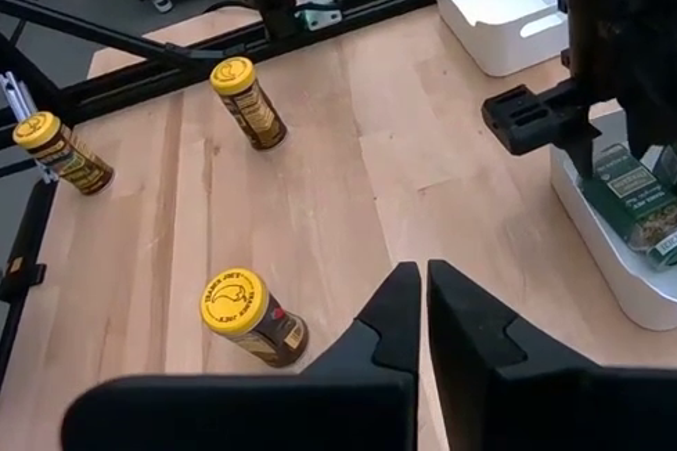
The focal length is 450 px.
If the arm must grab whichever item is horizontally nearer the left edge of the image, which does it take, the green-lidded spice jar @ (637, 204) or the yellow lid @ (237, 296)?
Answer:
the yellow lid
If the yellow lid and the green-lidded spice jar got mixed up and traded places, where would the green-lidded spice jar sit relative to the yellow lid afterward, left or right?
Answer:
left
